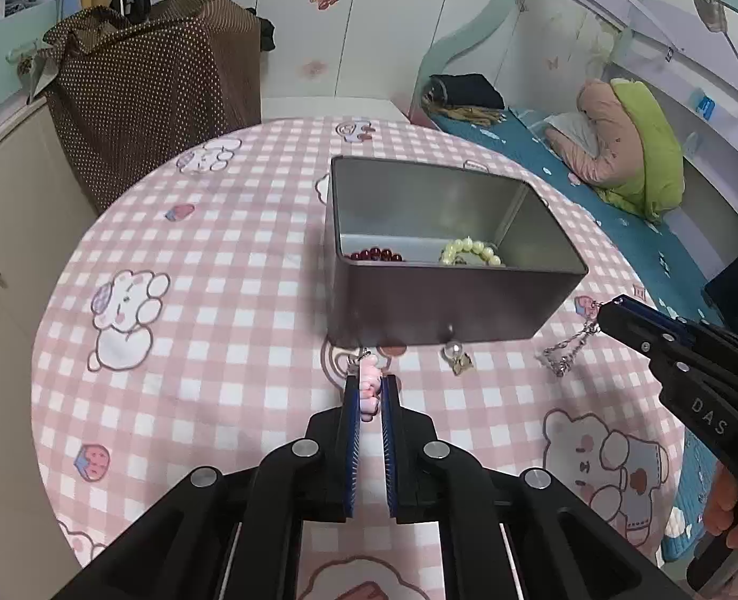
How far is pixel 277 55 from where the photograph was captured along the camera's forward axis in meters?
1.103

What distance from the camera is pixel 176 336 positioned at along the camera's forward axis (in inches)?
6.74

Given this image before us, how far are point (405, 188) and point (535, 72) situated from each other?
179.8 cm

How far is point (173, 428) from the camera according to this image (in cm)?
13.9

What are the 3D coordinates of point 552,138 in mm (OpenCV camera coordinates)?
(864, -768, 1249)

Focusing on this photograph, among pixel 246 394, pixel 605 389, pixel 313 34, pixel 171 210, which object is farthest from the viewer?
pixel 313 34

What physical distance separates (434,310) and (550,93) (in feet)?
6.490

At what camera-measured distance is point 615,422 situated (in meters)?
0.174

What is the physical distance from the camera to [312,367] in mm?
176

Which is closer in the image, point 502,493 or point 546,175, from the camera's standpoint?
point 502,493

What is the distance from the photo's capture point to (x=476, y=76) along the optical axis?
47.73 inches

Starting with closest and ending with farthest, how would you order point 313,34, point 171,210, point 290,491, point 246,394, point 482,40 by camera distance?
point 290,491 → point 246,394 → point 171,210 → point 313,34 → point 482,40

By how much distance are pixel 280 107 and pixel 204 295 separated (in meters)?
1.308

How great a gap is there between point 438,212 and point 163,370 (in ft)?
0.693

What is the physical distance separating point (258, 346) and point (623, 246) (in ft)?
3.939

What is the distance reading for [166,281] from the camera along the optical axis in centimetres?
19.4

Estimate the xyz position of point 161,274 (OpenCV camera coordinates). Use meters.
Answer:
(-0.145, -0.018, 0.197)

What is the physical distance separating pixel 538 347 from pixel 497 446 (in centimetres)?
8.2

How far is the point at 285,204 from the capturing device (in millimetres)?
259

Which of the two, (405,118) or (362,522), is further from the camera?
(405,118)

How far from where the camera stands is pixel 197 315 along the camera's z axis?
183 millimetres

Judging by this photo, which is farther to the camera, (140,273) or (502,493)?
(140,273)

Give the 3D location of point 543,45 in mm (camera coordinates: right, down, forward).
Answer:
(909, -1341, 1152)
